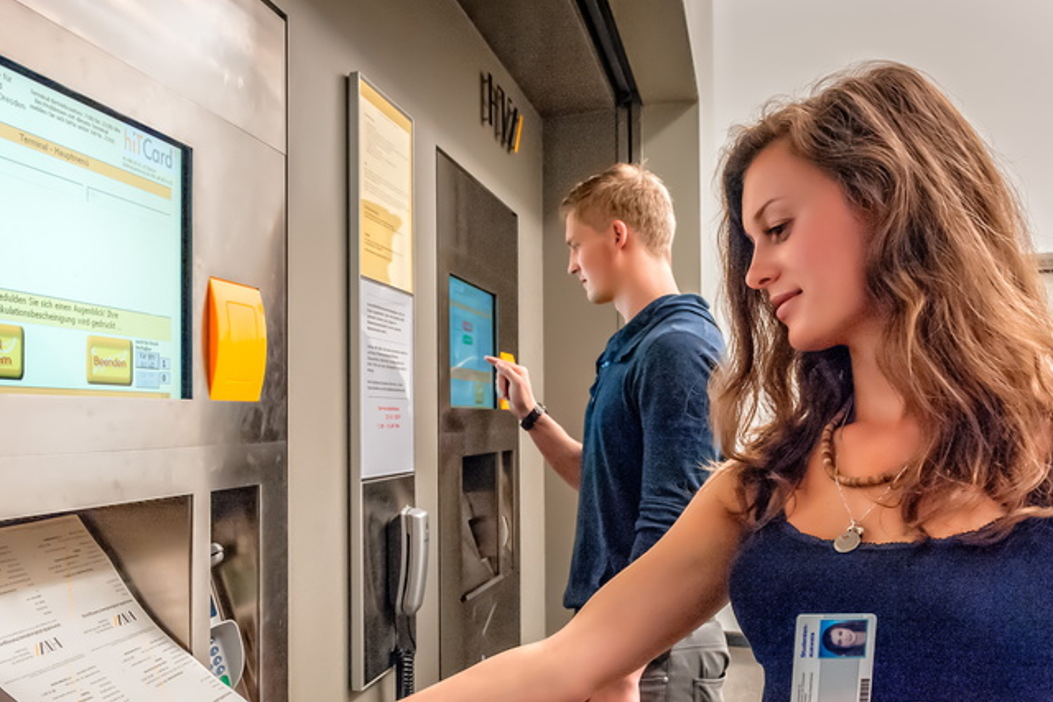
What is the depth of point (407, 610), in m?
1.614
